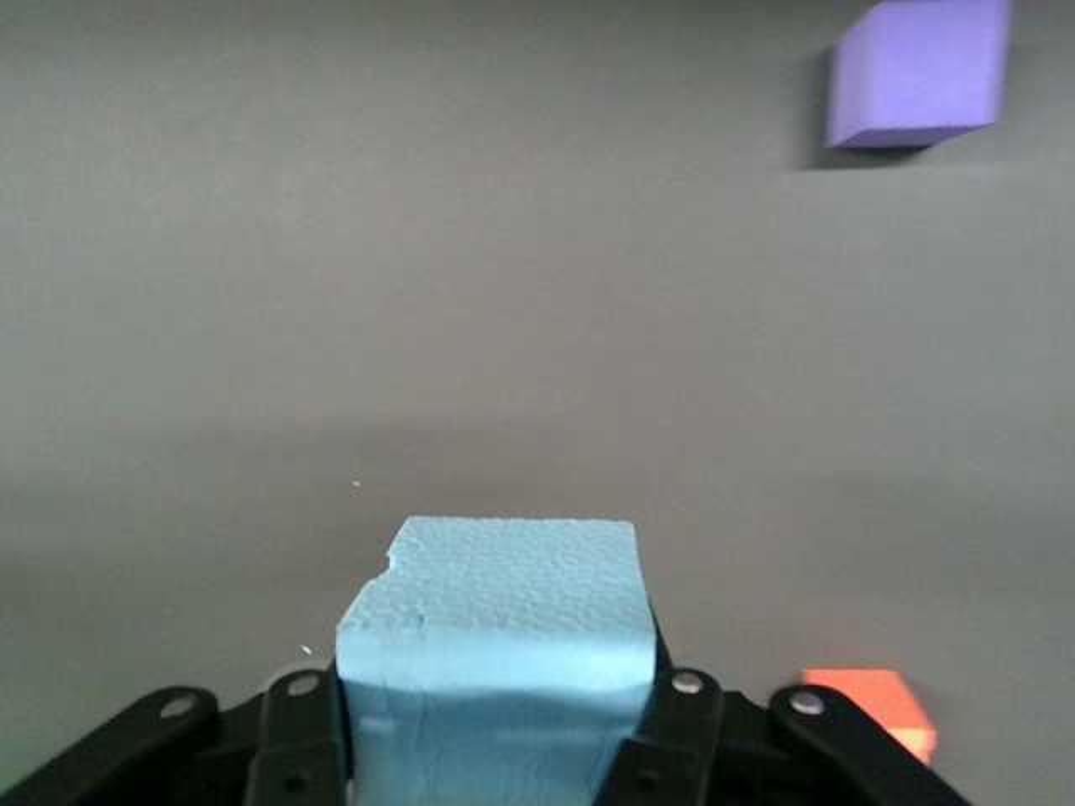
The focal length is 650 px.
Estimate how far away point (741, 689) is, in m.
0.473
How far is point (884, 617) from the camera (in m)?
0.449
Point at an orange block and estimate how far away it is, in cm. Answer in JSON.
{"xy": [879, 692], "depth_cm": 43.7}
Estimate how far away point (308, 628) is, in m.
0.506
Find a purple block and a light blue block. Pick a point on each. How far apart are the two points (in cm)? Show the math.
Purple block: pixel (919, 62), depth ≈ 32.5 cm
Light blue block: pixel (498, 654), depth ≈ 11.3 cm
Offset in the image plane ≈ 29.3 cm
Depth offset = 32.5 - 11.3 = 21.2 cm
Total distance = √(offset in the image plane² + depth offset²) = √(29.3² + 21.2²) = 36.2 cm
